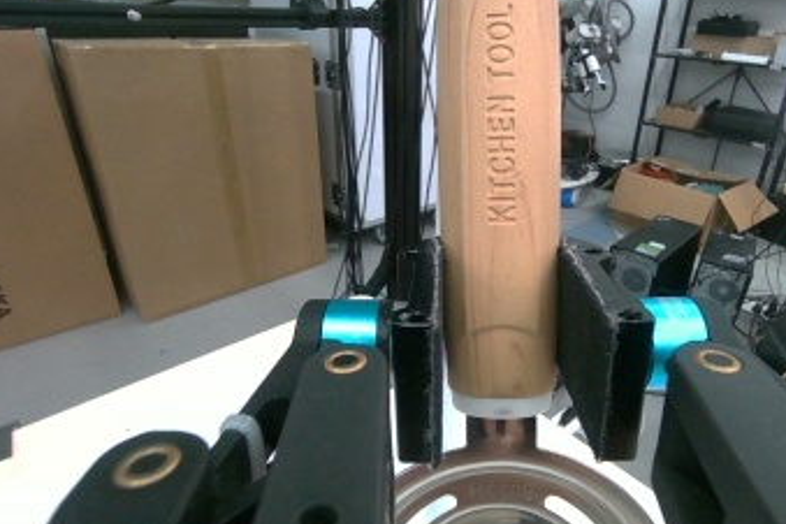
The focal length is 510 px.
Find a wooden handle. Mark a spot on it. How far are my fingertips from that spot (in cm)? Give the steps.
Where the fingertips would meet: pixel (487, 290), depth ≈ 11.2 cm
Wooden handle: pixel (497, 17), depth ≈ 9.1 cm
Forward = object depth − fingertip depth = 9.1 − 11.2 = -2.1 cm
Right of the fingertips ≈ 0.0 cm
Down from the fingertips ≈ -5.1 cm
Distance = √(forward² + right² + down²) = √((-2.1)² + 0.0² + (-5.1)²) = 5.5 cm
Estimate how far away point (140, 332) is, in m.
1.686
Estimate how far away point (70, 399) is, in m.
1.389
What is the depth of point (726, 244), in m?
1.705
